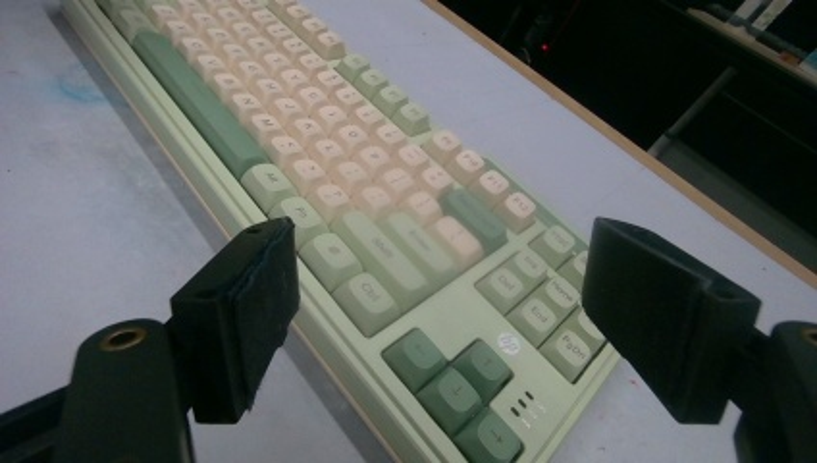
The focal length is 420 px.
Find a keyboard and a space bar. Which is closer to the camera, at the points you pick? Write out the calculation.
Keyboard: pixel (457, 344), depth ≈ 16.6 cm
Space bar: pixel (216, 124), depth ≈ 19.9 cm
Depths: 16.6 < 19.9
Answer: keyboard
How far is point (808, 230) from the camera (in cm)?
132.0
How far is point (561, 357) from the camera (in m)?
0.172
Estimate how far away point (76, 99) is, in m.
0.217
